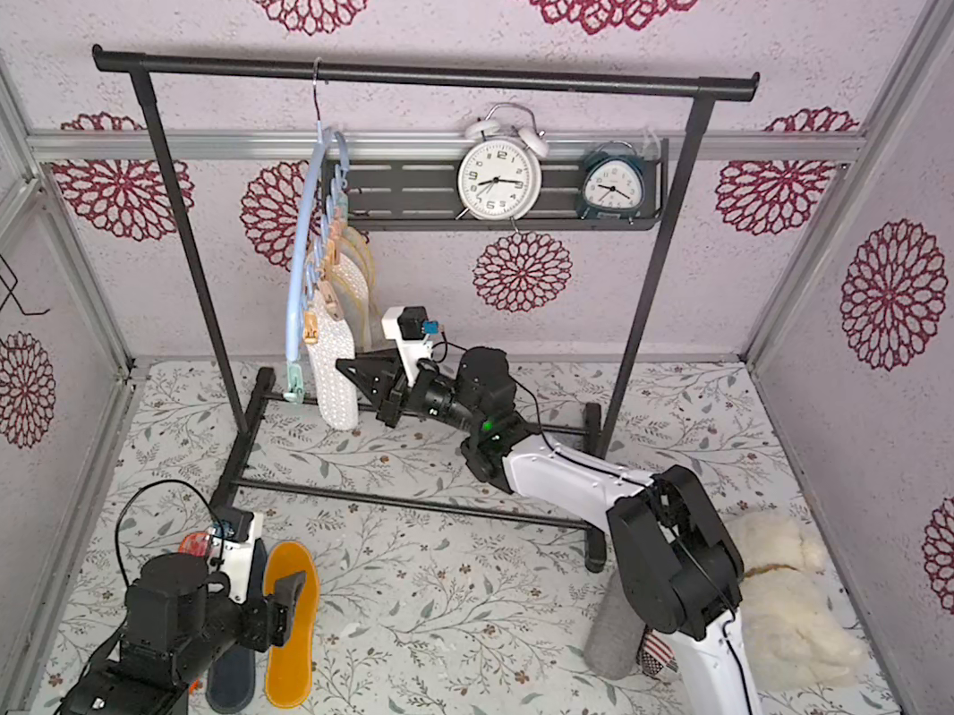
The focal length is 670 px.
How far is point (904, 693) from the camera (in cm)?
90.7
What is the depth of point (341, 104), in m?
0.92
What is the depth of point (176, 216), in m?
0.78
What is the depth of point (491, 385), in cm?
73.7
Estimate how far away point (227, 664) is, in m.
0.87
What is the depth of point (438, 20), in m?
0.84
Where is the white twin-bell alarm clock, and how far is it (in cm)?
(499, 174), 89.1 cm
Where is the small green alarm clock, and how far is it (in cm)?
(614, 187), 91.5 cm
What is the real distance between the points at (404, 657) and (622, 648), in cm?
28.5
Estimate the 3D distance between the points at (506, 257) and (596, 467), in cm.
56.6
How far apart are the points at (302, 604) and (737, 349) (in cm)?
93.5
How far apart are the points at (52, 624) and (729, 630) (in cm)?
86.1
